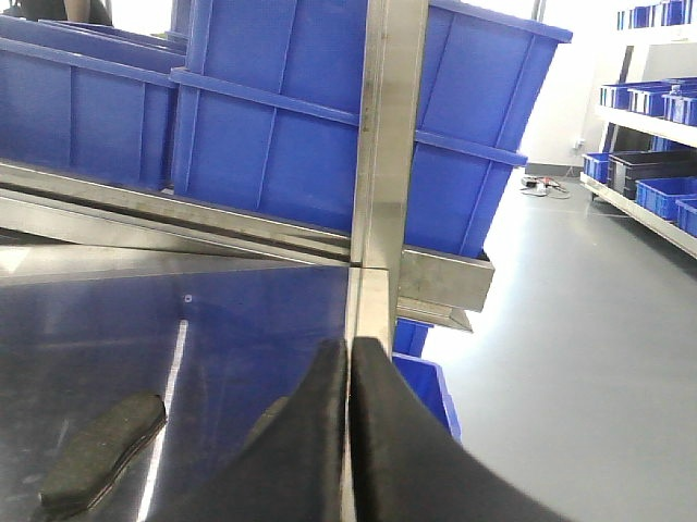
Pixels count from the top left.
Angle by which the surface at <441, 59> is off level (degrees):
87°
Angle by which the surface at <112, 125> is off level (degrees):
84°
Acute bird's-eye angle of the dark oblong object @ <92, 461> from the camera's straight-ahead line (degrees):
11°
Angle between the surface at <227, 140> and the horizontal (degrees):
87°
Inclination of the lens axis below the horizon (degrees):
22°
